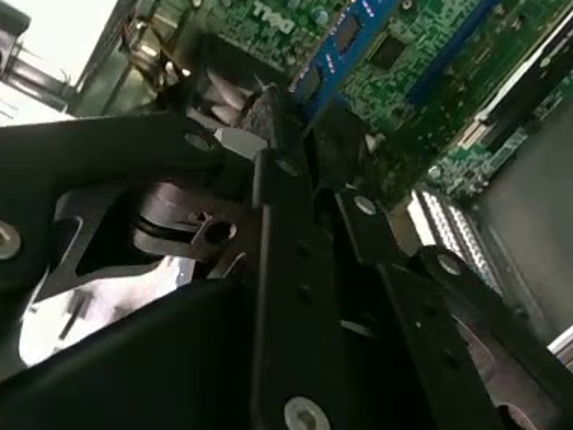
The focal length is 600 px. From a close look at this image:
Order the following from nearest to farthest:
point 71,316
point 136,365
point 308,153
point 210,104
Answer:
point 136,365, point 308,153, point 210,104, point 71,316

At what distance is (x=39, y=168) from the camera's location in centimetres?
8.6

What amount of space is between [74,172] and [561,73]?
0.338m

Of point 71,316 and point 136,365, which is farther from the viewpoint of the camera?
point 71,316

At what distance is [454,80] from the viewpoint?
0.329 metres

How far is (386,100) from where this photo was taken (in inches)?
14.60

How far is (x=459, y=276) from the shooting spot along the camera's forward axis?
12.2 centimetres

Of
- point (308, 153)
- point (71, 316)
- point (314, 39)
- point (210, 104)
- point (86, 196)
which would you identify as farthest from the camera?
point (71, 316)

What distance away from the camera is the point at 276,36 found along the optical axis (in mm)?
345

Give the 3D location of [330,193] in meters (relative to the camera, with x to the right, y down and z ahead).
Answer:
(0.009, -0.005, 0.130)

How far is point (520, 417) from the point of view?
0.106 m

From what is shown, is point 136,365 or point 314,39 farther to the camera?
point 314,39

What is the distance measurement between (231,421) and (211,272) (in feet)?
0.149

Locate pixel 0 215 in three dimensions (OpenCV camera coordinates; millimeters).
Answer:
(-37, 0, 76)

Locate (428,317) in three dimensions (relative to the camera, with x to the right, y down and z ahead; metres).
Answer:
(0.022, 0.016, 0.096)

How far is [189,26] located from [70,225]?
0.794 feet

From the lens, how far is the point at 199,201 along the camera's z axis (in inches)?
4.47

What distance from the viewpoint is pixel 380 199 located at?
1.130 ft

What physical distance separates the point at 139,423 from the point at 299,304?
0.090 ft

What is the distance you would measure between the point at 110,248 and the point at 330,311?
43 mm

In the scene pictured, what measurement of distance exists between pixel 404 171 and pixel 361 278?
23.7 centimetres

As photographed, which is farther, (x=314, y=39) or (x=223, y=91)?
(x=314, y=39)

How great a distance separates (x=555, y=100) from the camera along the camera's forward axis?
0.374 m
